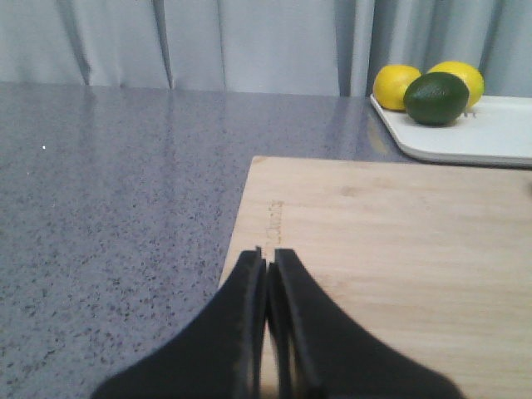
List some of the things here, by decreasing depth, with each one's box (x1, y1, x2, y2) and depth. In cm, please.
1. yellow lemon: [373, 65, 421, 111], 56.1 cm
2. yellow lemon: [428, 61, 485, 108], 56.1 cm
3. white tray: [370, 95, 532, 166], 51.5 cm
4. dark green avocado: [404, 71, 469, 126], 49.0 cm
5. wooden cutting board: [221, 156, 532, 399], 23.5 cm

